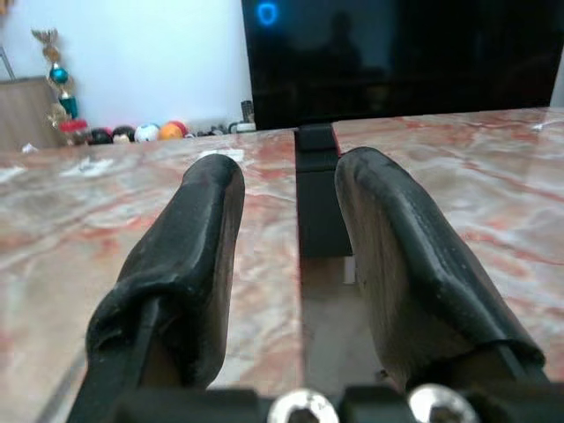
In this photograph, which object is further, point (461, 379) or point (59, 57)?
point (59, 57)

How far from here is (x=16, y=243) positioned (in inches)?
18.90

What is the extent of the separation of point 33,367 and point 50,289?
0.374 ft

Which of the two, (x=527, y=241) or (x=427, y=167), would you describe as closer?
(x=527, y=241)

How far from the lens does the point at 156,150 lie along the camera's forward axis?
872 millimetres

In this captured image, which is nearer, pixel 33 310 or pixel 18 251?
pixel 33 310

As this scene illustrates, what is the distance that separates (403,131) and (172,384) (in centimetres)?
81.9

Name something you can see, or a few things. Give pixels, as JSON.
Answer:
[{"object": "screen", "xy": [397, 53]}]

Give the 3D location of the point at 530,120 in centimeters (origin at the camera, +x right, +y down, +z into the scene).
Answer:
(58.1, -20.0, 80.9)

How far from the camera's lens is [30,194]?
66.0cm

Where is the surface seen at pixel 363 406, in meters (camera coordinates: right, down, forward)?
(0.012, 0.029, 0.051)

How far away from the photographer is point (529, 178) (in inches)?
19.79

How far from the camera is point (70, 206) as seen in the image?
1.922 ft

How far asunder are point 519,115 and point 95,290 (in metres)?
0.970

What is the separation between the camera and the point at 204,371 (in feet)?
0.234

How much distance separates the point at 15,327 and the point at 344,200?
0.360m

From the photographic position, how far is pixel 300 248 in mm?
417

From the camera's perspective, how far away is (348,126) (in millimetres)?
868
